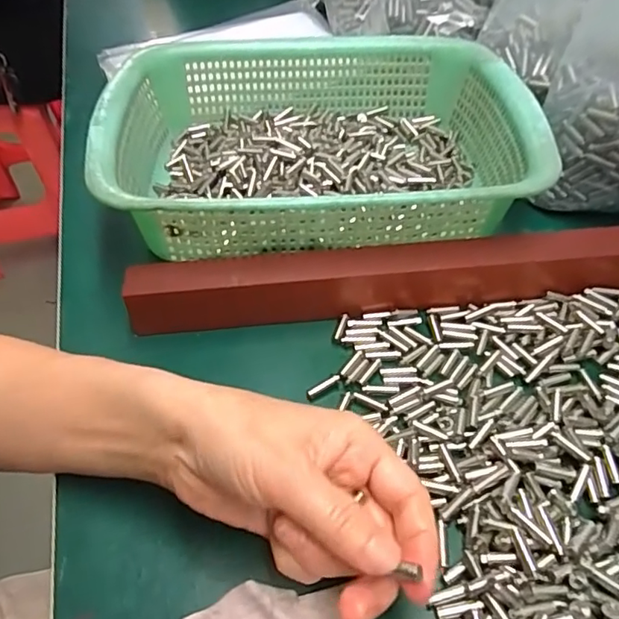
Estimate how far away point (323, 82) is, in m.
0.364
